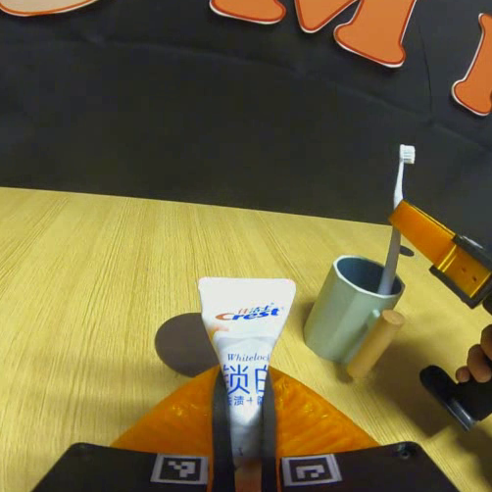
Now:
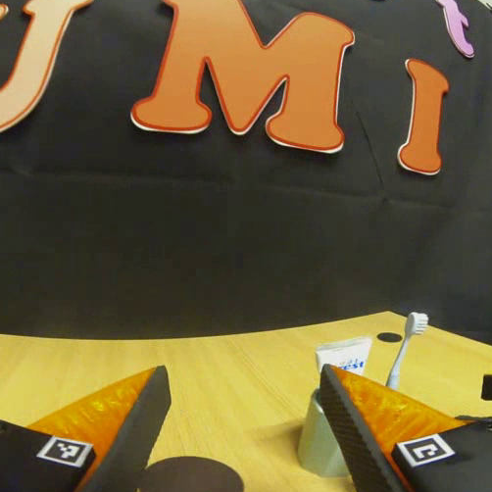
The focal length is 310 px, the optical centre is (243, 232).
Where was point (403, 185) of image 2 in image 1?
[450, 115]
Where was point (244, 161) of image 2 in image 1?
[309, 56]
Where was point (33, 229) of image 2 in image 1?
[109, 89]
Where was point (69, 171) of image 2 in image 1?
[150, 43]
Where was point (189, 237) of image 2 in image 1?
[246, 111]
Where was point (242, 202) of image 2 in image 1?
[299, 90]
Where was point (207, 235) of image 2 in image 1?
[262, 112]
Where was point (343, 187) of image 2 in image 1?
[395, 100]
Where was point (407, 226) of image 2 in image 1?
[446, 154]
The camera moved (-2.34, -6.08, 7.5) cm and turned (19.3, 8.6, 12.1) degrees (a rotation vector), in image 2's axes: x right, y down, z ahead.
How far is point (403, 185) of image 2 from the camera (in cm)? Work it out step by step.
In image 1: (450, 115)
Lens distortion: too large to triangulate
Depth by eye ≈ 61.2 cm
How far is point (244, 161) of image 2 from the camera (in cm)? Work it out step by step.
In image 1: (309, 56)
Lens distortion: too large to triangulate
Depth by eye ≈ 49.0 cm
